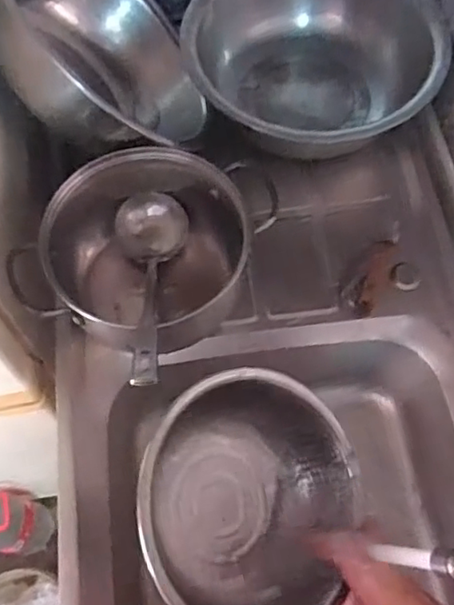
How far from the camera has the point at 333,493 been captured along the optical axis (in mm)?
594

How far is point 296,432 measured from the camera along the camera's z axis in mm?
613

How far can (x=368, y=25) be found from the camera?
0.865 metres

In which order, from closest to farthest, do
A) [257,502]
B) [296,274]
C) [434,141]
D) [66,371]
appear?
[257,502], [66,371], [296,274], [434,141]

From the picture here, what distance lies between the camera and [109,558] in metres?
0.638

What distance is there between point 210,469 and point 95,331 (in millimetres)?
201

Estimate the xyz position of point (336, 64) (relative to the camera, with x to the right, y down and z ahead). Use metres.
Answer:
(0.155, -0.334, 0.886)

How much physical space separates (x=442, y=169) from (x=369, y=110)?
0.135 m

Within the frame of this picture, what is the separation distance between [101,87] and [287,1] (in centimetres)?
27.9

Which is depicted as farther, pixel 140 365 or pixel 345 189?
pixel 345 189

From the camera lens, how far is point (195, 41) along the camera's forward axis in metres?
0.825

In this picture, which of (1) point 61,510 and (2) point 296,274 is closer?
(1) point 61,510

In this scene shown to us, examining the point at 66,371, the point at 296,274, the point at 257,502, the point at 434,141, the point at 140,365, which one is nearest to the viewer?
the point at 140,365

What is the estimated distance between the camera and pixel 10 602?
116.1 centimetres

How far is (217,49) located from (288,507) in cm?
61.0

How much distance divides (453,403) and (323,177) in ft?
1.134

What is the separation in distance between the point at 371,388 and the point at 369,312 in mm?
141

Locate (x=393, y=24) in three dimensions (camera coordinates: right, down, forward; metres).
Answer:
(0.225, -0.374, 0.854)

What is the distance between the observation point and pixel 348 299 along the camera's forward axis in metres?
0.740

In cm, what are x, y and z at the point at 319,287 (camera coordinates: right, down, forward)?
(11.4, -1.7, 75.3)

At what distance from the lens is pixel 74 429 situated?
67.3 cm

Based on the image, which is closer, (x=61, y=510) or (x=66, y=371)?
(x=61, y=510)

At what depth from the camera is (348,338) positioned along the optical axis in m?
0.730
